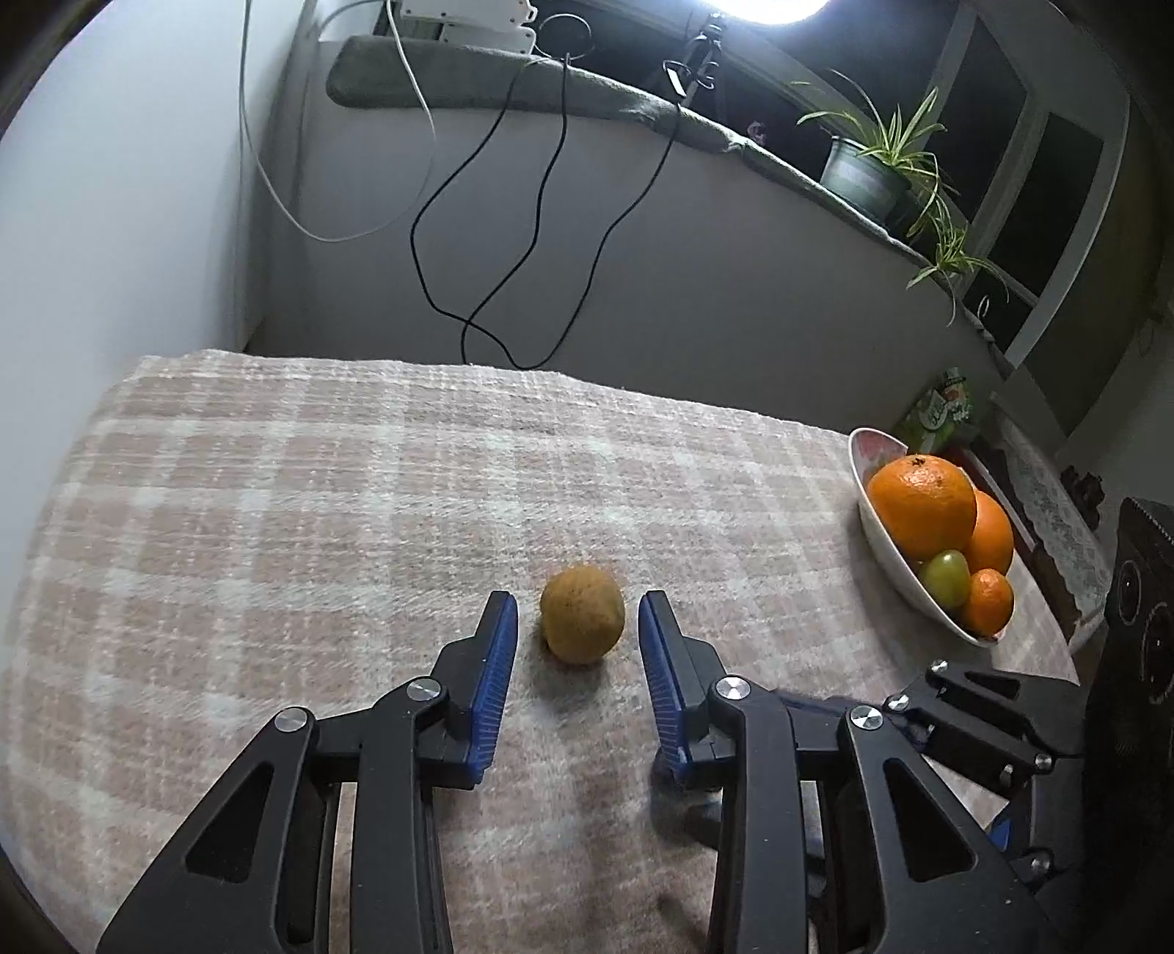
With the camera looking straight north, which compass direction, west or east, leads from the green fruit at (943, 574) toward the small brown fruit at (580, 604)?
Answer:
west
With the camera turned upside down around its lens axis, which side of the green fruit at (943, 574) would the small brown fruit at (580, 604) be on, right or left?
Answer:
right
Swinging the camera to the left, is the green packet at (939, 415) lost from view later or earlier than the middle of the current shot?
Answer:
earlier
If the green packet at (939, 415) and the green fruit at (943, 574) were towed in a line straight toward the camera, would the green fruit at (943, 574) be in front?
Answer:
yes
